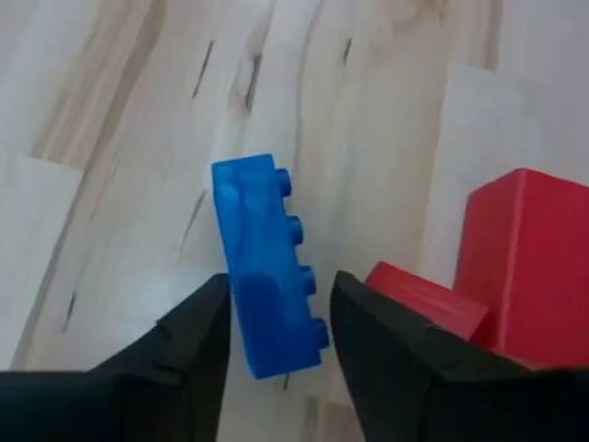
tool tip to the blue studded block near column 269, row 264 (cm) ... 0.9
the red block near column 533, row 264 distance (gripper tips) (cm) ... 8.2
